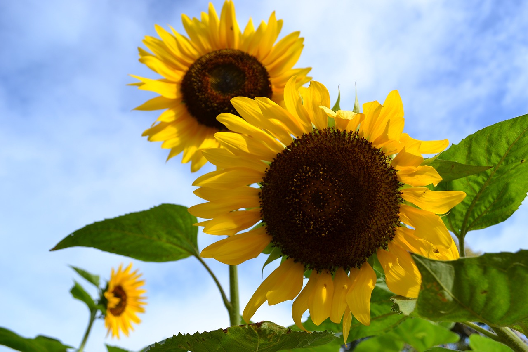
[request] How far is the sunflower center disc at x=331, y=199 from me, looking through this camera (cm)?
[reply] 46.9 cm
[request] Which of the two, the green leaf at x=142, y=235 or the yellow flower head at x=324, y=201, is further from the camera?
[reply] the green leaf
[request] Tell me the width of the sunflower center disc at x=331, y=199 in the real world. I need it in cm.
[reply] 9.6 cm
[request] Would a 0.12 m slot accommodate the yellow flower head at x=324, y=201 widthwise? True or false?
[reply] false
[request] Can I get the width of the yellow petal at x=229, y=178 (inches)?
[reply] 0.6 in
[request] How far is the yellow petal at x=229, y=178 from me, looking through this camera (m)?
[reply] 0.497 m
